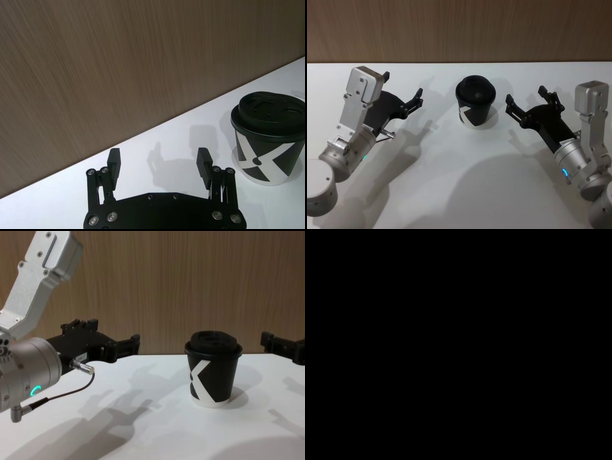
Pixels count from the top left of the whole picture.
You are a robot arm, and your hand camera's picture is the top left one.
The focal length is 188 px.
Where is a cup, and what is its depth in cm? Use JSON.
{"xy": [267, 138], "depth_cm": 20.2}
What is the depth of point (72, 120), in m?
0.347
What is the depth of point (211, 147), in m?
0.339
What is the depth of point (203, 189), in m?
0.270
